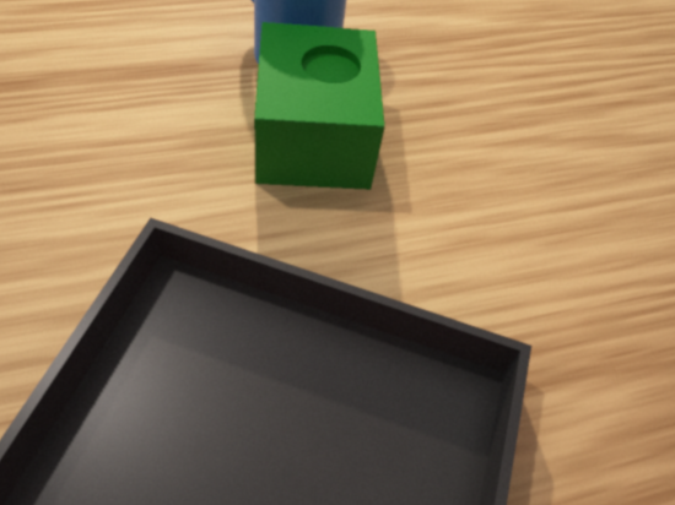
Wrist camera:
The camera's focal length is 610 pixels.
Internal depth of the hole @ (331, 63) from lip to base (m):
0.007
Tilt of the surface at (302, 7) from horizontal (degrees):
90
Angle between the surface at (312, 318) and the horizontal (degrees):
0
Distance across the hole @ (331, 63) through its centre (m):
0.039
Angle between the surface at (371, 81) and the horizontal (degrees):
0
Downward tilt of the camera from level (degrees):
54
